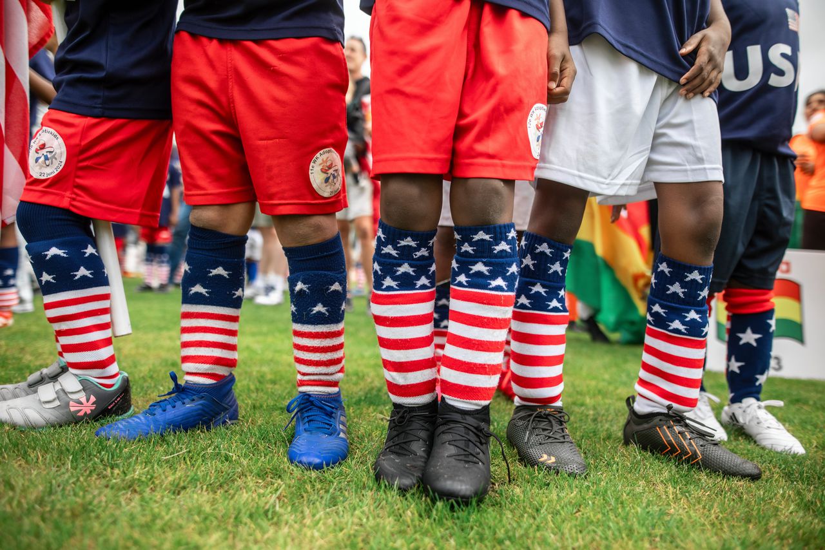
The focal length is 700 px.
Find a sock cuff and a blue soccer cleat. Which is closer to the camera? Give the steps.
Sock cuff: pixel (403, 244), depth ≈ 89.3 cm
Blue soccer cleat: pixel (179, 411), depth ≈ 98.6 cm
Compare the depths: 89.3 < 98.6
Closer to the camera: sock cuff
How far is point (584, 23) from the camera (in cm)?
99.1
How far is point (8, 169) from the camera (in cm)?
109.6
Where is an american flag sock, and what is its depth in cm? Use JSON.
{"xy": [479, 312], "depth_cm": 86.2}
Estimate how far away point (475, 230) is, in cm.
87.3
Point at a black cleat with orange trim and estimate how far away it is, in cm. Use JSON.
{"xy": [684, 442], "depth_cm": 100.0}
